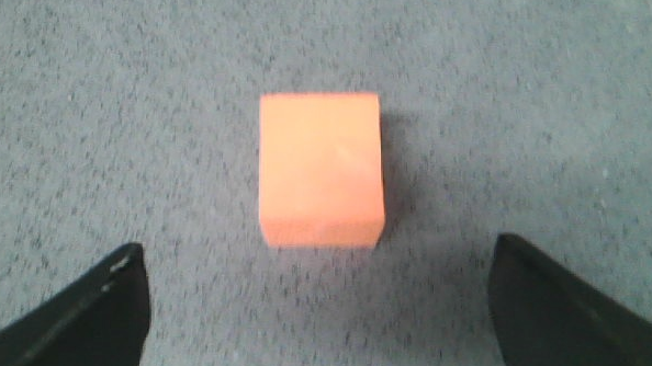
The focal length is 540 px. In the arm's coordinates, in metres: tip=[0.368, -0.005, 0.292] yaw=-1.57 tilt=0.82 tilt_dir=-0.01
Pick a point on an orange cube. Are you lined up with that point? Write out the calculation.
Orange cube: pixel (319, 196)
Where the gripper would land if it went straight down: (327, 351)
Gap right in the picture ≈ -0.002 m
Gap up in the picture ≈ 0.062 m
Picture right, in the arm's axes = (cos(yaw), sin(yaw)) = (cos(-1.57), sin(-1.57)) = (0.001, -1.000)
Picture up, in the arm's axes = (-sin(yaw), cos(yaw)) = (1.000, 0.001)
Move = gap right × picture right + gap up × picture up = -0.002 × (0.001, -1.000) + 0.062 × (1.000, 0.001) = (0.062, 0.002) m
New position = tip + move = (0.368, -0.005) + (0.062, 0.002) = (0.430, -0.003) m
Length of the move = √(0.062² + 0.002²) = 0.062 m
Lined up (within 0.02 m)? 0.062 ≥ 0.02, so no
